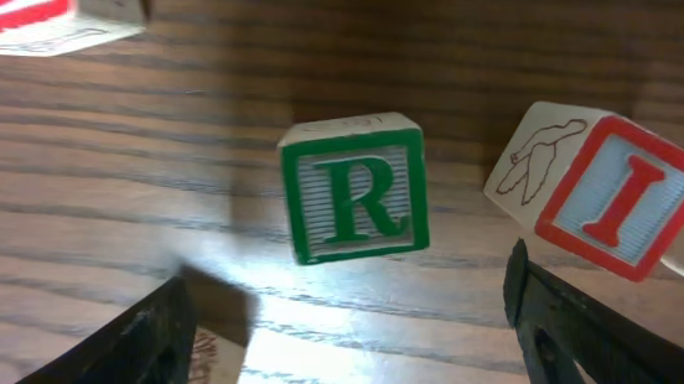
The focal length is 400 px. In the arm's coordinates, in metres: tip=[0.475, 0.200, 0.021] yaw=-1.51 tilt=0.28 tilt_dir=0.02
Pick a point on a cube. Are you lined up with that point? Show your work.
Cube: pixel (45, 1)
Going straight down, the gripper lands at: (339, 262)
Error right in the picture ≈ -0.057 m
Error up in the picture ≈ 0.067 m
Picture right, in the arm's axes = (cos(yaw), sin(yaw)) = (cos(-1.51), sin(-1.51)) = (0.061, -0.998)
Picture up, in the arm's axes = (-sin(yaw), cos(yaw)) = (0.998, 0.061)
Move = error right · picture right + error up · picture up = -0.057 · (0.061, -0.998) + 0.067 · (0.998, 0.061) = (0.063, 0.061) m
New position = tip + move = (0.475, 0.200) + (0.063, 0.061) = (0.538, 0.261) m
Length of the move = √(0.063² + 0.061²) = 0.088 m
Lined up (within 0.02 m)? 0.088 ≥ 0.02, so no
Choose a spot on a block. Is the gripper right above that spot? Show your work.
Block: pixel (351, 156)
Going straight down, the gripper lands at: (339, 262)
Error right in the picture ≈ 0.002 m
Error up in the picture ≈ 0.037 m
Picture right, in the arm's axes = (cos(yaw), sin(yaw)) = (cos(-1.51), sin(-1.51)) = (0.061, -0.998)
Picture up, in the arm's axes = (-sin(yaw), cos(yaw)) = (0.998, 0.061)
Move = error right · picture right + error up · picture up = 0.002 · (0.061, -0.998) + 0.037 · (0.998, 0.061) = (0.037, 0.000) m
New position = tip + move = (0.475, 0.200) + (0.037, 0.000) = (0.512, 0.200) m
Length of the move = √(0.037² + 0.000²) = 0.037 m
Lined up (within 0.02 m)? 0.037 ≥ 0.02, so no
